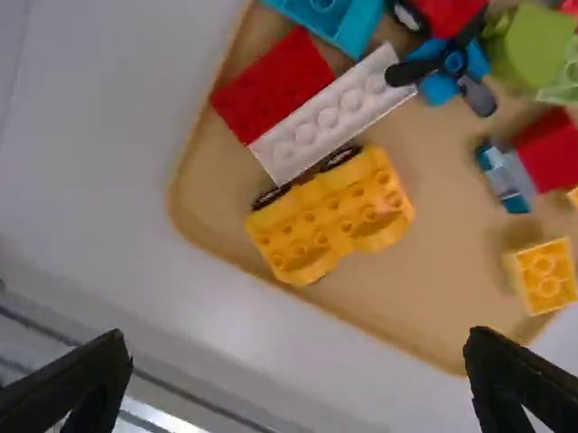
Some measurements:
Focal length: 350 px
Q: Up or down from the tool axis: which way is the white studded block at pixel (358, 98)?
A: up
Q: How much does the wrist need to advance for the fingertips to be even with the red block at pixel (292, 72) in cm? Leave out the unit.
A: 14.4
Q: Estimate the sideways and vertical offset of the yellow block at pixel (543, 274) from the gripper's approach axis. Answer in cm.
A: right by 15.6, down by 5.6
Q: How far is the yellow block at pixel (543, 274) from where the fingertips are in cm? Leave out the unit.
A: 20.2
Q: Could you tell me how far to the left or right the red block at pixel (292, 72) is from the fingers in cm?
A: left by 0.3
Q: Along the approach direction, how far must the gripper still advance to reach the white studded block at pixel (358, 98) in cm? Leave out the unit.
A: 14.2
